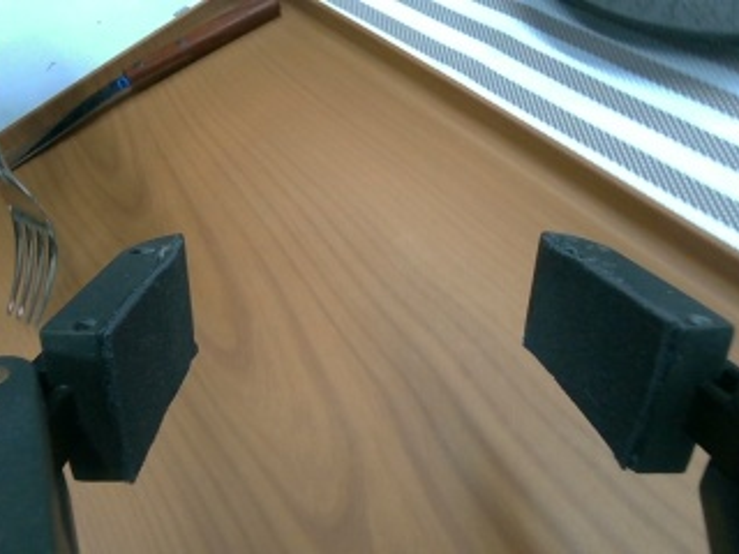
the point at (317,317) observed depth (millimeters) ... 186
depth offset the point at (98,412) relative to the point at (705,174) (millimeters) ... -127
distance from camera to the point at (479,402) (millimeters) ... 162
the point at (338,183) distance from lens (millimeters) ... 217
